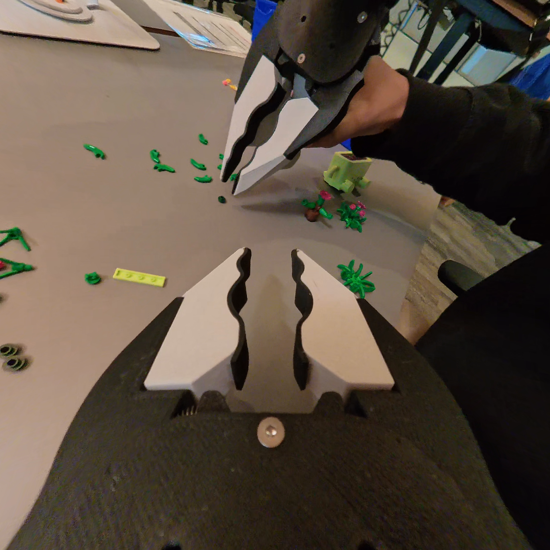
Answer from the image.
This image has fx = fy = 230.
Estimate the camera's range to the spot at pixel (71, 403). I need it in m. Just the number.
0.121
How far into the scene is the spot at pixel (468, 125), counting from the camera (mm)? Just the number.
226
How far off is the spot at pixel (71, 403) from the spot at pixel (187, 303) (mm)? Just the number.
96
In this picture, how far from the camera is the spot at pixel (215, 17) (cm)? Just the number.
58.7
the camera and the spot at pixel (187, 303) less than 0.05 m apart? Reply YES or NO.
NO
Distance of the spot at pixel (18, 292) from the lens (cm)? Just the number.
13.6
